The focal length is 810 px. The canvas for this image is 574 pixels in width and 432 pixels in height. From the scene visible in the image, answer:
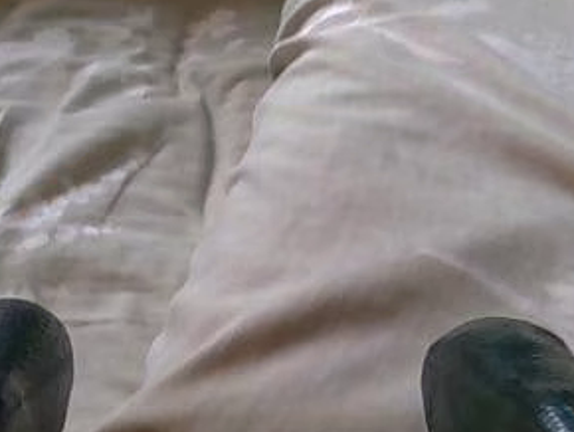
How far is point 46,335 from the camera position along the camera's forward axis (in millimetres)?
94

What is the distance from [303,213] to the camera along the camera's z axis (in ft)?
1.02

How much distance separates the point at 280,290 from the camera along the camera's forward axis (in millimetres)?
275

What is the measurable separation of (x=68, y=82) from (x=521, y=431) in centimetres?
48.7

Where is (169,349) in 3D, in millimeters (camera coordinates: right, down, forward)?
(-42, 48, 280)

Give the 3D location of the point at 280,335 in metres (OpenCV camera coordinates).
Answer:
(-0.002, 0.039, 0.259)

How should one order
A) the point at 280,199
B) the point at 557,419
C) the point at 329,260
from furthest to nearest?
1. the point at 280,199
2. the point at 329,260
3. the point at 557,419

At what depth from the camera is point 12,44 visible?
548 mm

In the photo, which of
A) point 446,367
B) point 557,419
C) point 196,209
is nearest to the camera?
point 557,419

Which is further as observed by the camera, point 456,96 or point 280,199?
point 456,96

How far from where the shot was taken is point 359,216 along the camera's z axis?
30.4 cm

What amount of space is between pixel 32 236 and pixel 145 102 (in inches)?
5.38

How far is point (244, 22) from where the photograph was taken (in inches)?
23.42

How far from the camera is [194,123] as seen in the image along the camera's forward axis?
0.52m

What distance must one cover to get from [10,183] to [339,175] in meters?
0.22

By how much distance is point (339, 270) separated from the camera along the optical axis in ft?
0.92

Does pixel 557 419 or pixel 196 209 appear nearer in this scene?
pixel 557 419

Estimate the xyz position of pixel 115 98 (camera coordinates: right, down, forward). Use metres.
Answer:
(-0.110, -0.075, 0.518)

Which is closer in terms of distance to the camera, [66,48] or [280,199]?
[280,199]

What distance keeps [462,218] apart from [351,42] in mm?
133

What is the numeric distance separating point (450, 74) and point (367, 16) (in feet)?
0.21

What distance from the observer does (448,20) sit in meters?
0.41
